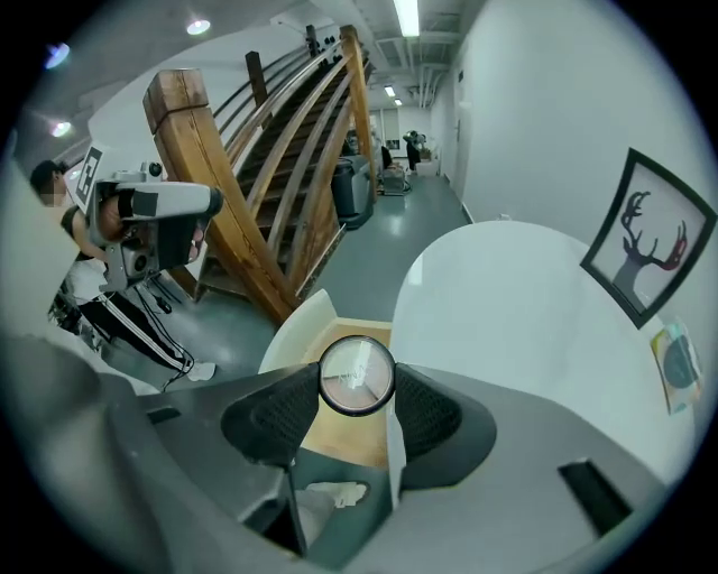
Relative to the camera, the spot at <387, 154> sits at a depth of 2459 mm.
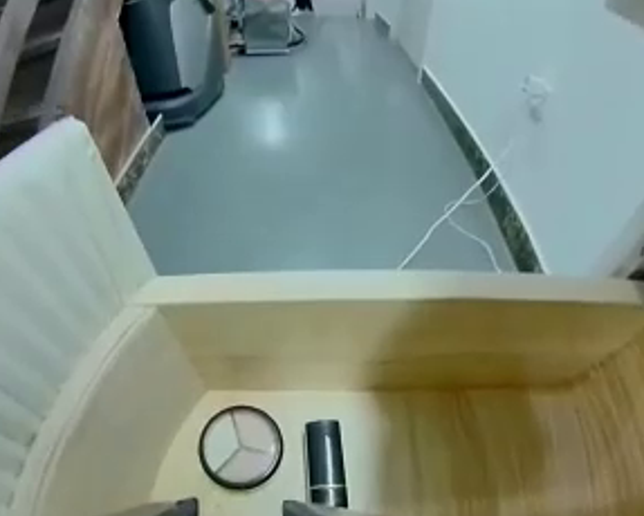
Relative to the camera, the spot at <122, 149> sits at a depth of 1106 mm.
